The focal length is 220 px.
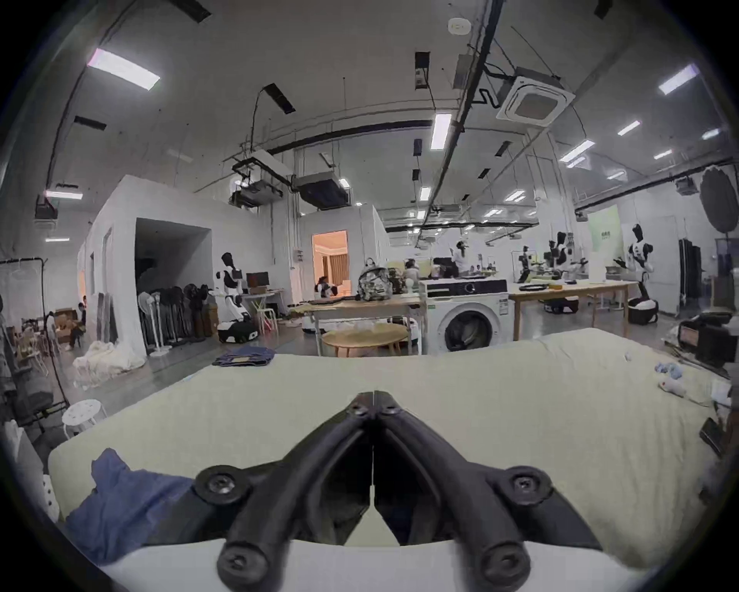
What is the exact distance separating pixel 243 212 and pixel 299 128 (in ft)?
8.726

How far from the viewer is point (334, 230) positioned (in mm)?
6476

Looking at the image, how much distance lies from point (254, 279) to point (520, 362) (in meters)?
5.426

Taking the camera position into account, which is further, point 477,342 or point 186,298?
point 186,298

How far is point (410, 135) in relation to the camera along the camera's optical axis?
557.0 cm

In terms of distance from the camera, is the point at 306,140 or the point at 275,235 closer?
the point at 306,140

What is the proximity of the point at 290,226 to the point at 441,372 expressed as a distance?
249.84 inches

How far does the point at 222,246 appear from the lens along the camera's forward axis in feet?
14.201

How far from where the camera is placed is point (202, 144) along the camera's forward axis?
13.753 ft

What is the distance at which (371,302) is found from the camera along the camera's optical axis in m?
1.621

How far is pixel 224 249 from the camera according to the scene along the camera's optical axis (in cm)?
441.0

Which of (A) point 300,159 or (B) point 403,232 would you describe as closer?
(A) point 300,159

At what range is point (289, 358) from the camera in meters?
0.967

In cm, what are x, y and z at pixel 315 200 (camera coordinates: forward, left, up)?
(555.2, 150.7, 264.0)

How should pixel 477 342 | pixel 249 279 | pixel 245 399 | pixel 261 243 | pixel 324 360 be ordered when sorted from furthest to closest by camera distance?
1. pixel 261 243
2. pixel 249 279
3. pixel 477 342
4. pixel 324 360
5. pixel 245 399

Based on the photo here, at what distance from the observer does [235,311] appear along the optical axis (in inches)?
129.55

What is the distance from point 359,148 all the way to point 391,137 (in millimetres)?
1142

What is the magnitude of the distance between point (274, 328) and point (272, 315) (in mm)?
258

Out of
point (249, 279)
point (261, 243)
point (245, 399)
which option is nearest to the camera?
point (245, 399)

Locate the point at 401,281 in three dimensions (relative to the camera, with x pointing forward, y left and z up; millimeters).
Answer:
(2859, -419, 193)

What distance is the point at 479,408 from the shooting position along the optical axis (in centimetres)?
48.5

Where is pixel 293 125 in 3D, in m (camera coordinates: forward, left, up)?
(4.242, 1.949, 4.357)

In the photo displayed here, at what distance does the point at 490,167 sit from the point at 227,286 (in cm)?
994.2
